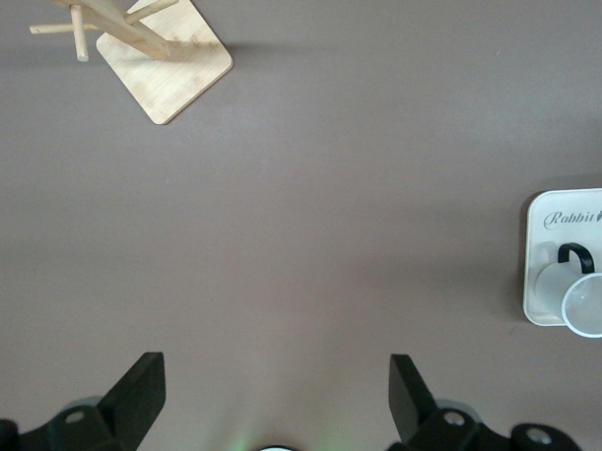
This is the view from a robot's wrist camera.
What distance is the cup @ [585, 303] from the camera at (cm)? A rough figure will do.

58 cm

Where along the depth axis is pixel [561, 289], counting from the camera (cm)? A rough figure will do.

54 cm

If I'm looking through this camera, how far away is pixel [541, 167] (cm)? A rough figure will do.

58 cm

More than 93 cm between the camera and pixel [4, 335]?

no

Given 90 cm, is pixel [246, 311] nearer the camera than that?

yes

